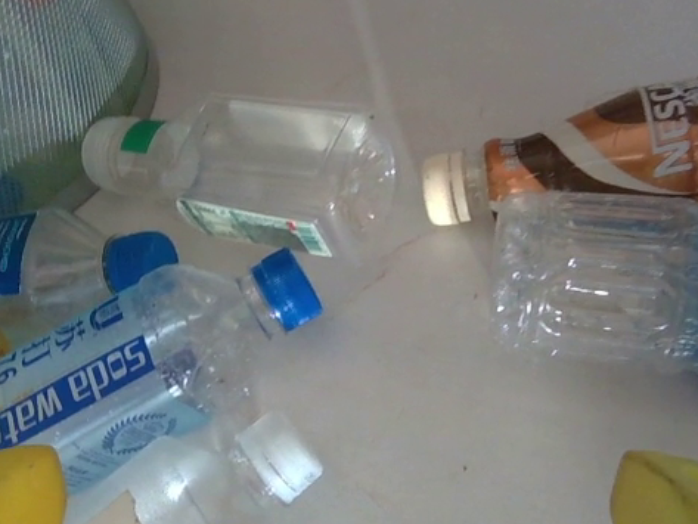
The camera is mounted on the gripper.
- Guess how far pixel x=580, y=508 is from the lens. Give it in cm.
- 21.1 cm
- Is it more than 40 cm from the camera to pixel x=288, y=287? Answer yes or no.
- No
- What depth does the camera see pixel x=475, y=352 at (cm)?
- 24.6 cm
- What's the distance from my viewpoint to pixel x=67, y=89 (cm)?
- 28.6 cm
